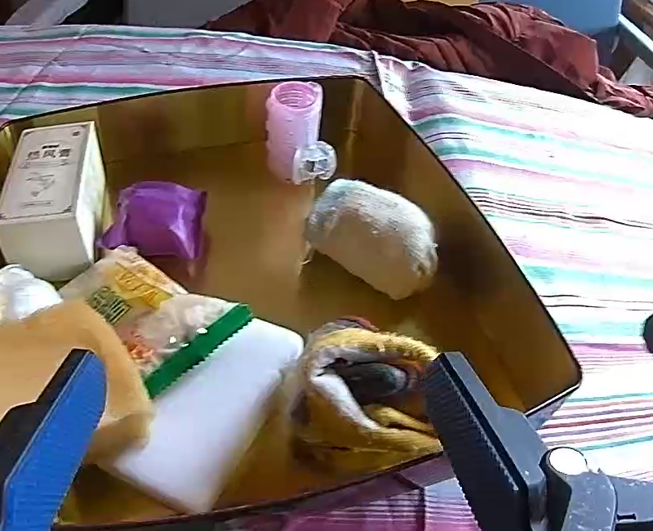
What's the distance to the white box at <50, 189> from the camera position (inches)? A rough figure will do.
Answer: 10
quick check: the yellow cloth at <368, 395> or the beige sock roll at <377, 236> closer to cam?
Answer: yellow cloth
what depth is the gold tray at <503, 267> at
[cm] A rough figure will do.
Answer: 26
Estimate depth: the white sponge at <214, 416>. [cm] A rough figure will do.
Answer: 20
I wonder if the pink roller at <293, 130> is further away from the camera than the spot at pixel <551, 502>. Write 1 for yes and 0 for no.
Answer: 1
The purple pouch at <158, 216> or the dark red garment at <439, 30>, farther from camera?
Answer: dark red garment
